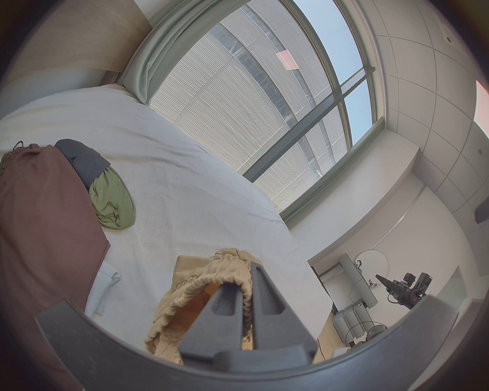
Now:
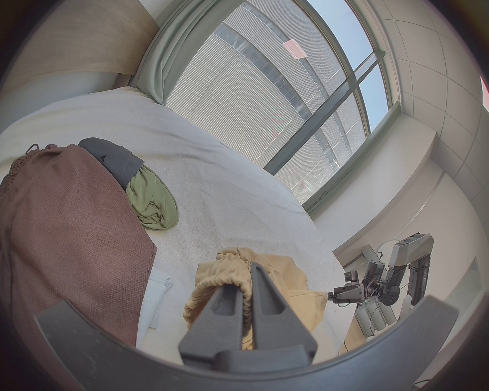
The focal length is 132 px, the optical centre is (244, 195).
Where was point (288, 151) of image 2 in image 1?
[268, 159]
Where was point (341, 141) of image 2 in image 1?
[326, 152]
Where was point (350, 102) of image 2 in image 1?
[335, 115]
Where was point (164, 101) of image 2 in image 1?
[147, 102]
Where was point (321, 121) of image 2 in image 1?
[304, 131]
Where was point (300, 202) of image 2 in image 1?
[278, 210]
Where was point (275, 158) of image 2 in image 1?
[255, 165]
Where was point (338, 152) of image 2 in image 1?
[322, 163]
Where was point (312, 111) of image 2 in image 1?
[298, 121]
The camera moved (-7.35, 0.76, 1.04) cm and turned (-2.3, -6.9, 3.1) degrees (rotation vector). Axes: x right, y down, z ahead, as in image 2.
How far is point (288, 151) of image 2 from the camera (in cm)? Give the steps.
Match in image 1: (268, 159)
Lens distortion: small
Without the rotation = (268, 159) rotated by (2.3, 6.9, -3.1) degrees = (283, 150)
Shift in x = 283 - 288 = -5 px, too small to triangulate
Estimated depth: about 143.0 cm
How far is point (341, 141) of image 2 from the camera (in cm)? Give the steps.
Match in image 1: (326, 152)
Lens distortion: too large to triangulate
Estimated depth: about 153.7 cm
